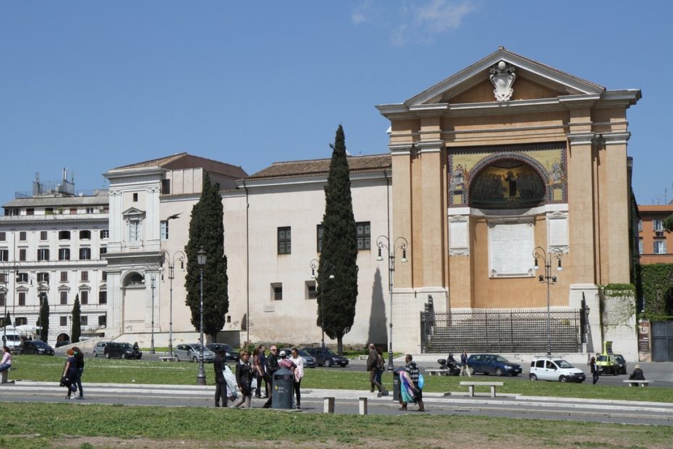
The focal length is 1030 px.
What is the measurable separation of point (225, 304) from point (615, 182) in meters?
26.4

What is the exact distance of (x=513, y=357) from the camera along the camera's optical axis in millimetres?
56800

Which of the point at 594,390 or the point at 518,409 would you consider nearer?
the point at 518,409

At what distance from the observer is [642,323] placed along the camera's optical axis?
61347 millimetres

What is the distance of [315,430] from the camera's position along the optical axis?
19.7m

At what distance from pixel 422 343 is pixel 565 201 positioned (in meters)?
12.1

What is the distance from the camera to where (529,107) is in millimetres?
62205

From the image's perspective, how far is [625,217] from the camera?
60.5 meters

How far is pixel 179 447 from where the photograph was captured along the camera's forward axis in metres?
17.2

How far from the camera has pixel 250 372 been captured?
2666 centimetres

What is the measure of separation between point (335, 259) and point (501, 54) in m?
16.0

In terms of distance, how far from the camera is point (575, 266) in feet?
200

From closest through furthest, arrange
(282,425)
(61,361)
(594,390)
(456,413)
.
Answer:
(282,425) → (456,413) → (594,390) → (61,361)

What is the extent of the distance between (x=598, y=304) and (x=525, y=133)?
11.1 m

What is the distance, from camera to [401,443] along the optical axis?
59.3 feet

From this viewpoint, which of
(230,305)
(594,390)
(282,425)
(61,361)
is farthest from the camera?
(230,305)

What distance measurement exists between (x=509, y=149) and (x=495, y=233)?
5484 millimetres

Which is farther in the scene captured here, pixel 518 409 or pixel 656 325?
pixel 656 325

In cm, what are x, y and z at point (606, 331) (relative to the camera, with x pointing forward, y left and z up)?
(5972, -1567, -624)

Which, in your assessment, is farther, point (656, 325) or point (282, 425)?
point (656, 325)

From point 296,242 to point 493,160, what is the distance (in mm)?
16383

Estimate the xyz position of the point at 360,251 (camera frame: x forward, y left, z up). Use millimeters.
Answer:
(70259, -1624, -1850)

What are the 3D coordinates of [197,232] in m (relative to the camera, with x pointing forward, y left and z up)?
(70.08, 9.52, -0.55)
